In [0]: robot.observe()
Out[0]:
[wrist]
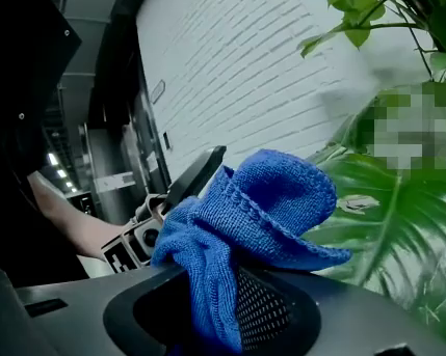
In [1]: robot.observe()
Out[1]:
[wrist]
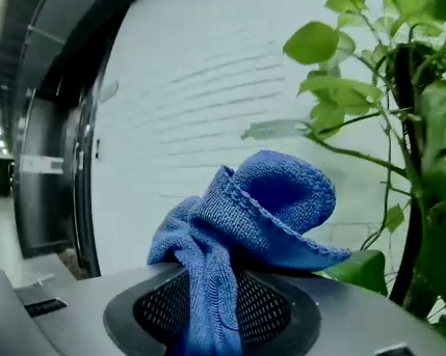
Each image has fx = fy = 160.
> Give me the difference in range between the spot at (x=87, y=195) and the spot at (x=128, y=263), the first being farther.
Approximately 179 mm.
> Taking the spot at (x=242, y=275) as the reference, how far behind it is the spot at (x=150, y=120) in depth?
About 719 mm further away.
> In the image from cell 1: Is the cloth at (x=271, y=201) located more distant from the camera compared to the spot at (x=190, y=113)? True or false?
False.
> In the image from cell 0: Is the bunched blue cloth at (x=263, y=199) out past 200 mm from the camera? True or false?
False.
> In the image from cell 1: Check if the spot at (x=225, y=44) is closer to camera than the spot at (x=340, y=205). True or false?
False.
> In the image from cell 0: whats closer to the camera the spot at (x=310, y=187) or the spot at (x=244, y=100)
The spot at (x=310, y=187) is nearer.
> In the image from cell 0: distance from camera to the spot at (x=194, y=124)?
That's 1063 mm.
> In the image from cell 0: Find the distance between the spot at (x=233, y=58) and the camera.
Roughly 743 mm.
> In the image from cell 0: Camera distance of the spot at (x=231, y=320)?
The camera is 73 mm from the spot at (x=231, y=320).
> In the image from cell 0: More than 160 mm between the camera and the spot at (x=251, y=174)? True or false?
False.
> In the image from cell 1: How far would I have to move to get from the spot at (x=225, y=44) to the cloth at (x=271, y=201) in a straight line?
They're about 855 mm apart.
